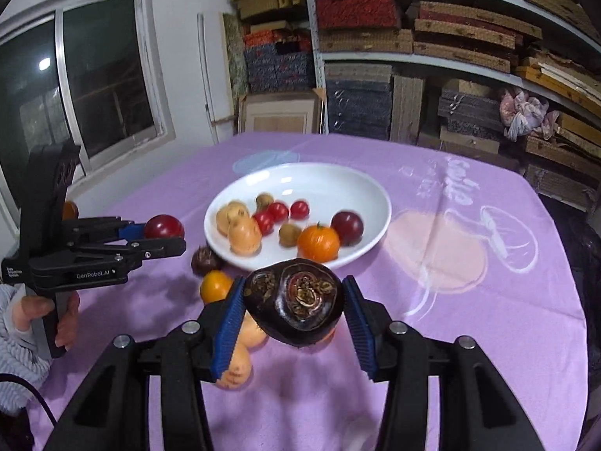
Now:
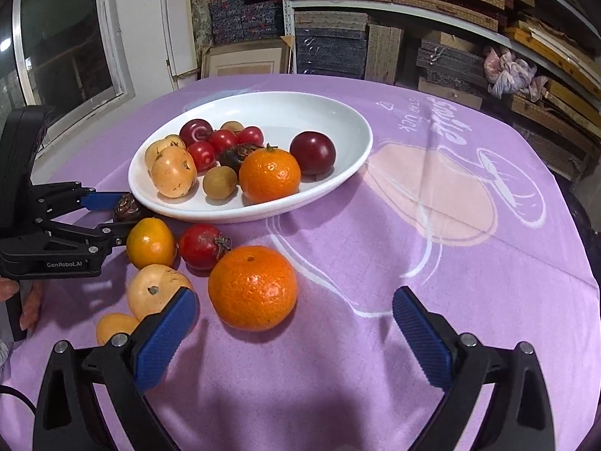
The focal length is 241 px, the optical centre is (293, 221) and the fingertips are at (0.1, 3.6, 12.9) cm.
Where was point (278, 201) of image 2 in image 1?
[323, 263]
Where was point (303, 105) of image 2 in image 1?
[340, 180]
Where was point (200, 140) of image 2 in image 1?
[261, 209]
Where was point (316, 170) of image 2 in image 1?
[349, 239]
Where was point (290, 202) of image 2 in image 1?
[333, 265]
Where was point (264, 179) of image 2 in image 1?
[315, 248]
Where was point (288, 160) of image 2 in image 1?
[331, 235]
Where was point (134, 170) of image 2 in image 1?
[209, 228]
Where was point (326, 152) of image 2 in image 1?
[357, 226]
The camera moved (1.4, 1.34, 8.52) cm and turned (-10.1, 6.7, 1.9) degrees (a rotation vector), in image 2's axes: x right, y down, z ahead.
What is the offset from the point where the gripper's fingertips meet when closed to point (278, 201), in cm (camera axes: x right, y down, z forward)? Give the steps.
Same point in image 1: (323, 263)
Lens distortion: too large to triangulate
Depth ≈ 14.9 cm
Right of the camera = (x - centre x) · depth / focal length = (278 - 293) · 14.9 / 241 = -0.9 cm
Down from the camera = (y - centre y) · depth / focal length = (201 - 221) · 14.9 / 241 = -1.2 cm
Offset = (right, down, depth) - fingertips = (-0.9, -1.2, 14.9) - (0.1, 3.6, 12.9) = (-1.0, -4.8, 2.0) cm
Between the fingers? no
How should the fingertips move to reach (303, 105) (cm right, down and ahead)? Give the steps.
Same point in image 1: (340, 180)
Lens distortion: too large to triangulate
Depth ≈ 30.0 cm
Right of the camera ≈ 1.4 cm
Down from the camera ≈ -15.8 cm
Offset = (right, down, depth) - fingertips = (1.4, -15.8, 30.0) - (0.1, 3.6, 12.9) = (1.3, -19.4, 17.1) cm
Between the fingers? no
